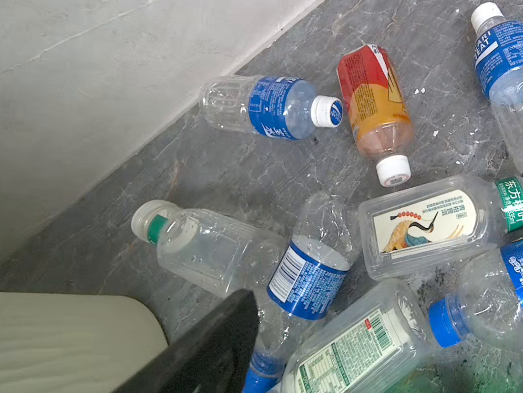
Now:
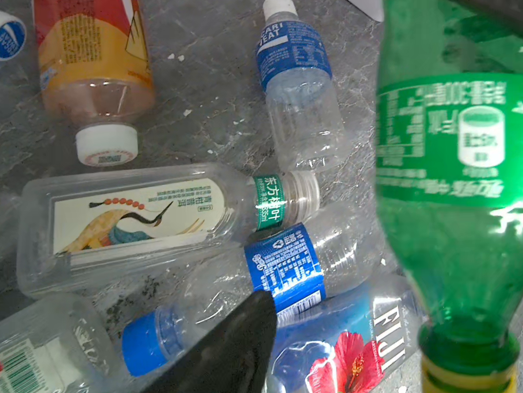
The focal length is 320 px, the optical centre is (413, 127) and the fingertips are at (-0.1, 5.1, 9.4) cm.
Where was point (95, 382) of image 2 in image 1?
[419, 345]
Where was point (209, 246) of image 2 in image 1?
[471, 247]
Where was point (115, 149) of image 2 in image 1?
[397, 173]
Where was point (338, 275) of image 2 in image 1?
out of view
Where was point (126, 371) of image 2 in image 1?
[436, 341]
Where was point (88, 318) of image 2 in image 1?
[408, 296]
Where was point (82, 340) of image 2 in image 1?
[407, 312]
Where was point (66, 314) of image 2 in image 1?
[395, 293]
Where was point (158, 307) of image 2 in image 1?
[447, 293]
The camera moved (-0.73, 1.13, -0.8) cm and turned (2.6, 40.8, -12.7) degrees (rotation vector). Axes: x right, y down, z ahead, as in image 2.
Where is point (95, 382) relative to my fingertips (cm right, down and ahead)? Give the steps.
Match in image 1: (419, 345)
Lens distortion: small, but non-square pixels can throw off triangulation
Estimated depth ≈ 16.4 cm
Right of the camera ≈ -16.3 cm
Down from the camera ≈ 12.2 cm
Offset = (right, down, depth) - fingertips = (-16.3, 12.2, 16.4) - (-0.1, 5.1, 9.4) = (-16.2, 7.1, 7.0) cm
If I closed now, would that point be between the fingertips? no
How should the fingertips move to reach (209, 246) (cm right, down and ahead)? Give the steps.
Match in image 1: (471, 247)
Lens distortion: small
With the camera's turn undone = (471, 247) rotated by (-2.6, -40.8, 12.7) degrees = (186, 270)
Disparity in y = 270 - 246 = 24 px
Pixels from centre = 270 - 127 = 143 px
Depth = (focal length * move down - pixels from centre * move ahead) / disparity = (320 * 1.13 - 143 * (-0.8)) / 24 = (361.6 - (-114.4)) / 24 = 476 / 24 = 19.8 cm
Right of the camera ≈ -12.7 cm
Down from the camera ≈ 6.9 cm
Offset = (right, down, depth) - fingertips = (-12.7, 6.9, 19.8) - (-0.1, 5.1, 9.4) = (-12.6, 1.8, 10.4) cm
If I closed now, would that point be between the fingertips? no
